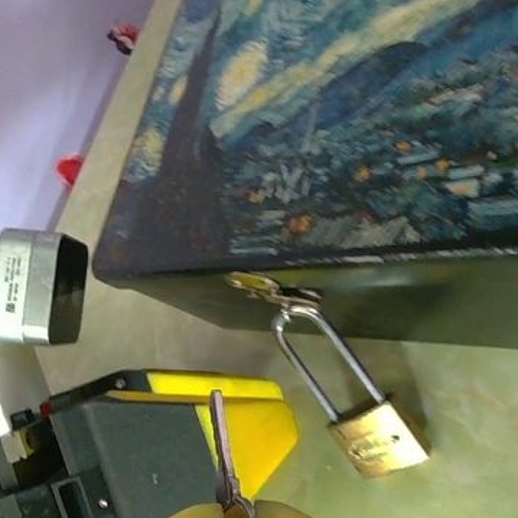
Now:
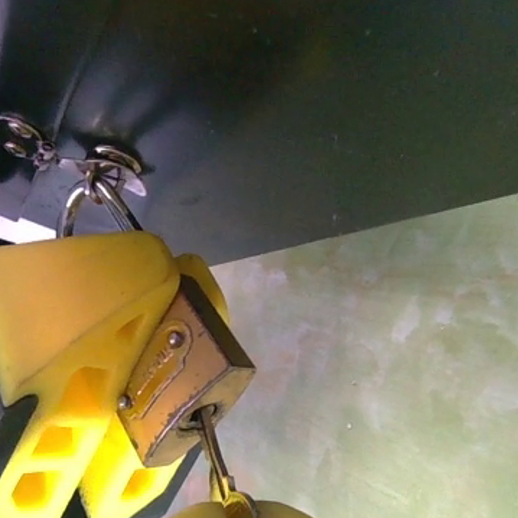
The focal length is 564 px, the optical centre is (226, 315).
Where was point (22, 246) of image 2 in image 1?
moved
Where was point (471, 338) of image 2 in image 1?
[443, 429]
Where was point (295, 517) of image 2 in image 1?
on the gripper
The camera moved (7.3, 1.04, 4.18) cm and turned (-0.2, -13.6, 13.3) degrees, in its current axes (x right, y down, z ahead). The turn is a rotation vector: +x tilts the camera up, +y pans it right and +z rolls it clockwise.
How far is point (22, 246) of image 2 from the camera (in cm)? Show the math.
Match in image 1: it moved, so can't triangulate
Estimated depth ≈ 10.9 cm
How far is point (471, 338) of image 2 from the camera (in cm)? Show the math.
Match in image 1: (443, 429)
Lens distortion: small
Without the rotation = (443, 429) rotated by (0.2, 13.6, -13.3) degrees = (639, 365)
Shift in x = 639 - 471 = 168 px
Pixels from centre = 639 - 226 = 413 px
Depth = (focal length * move right - pixels from centre * move ahead) / shift = (564 * 7.3 - 413 * 4.18) / 168 = (4117.2 - 1726.34) / 168 = 2390.86 / 168 = 14.2 cm
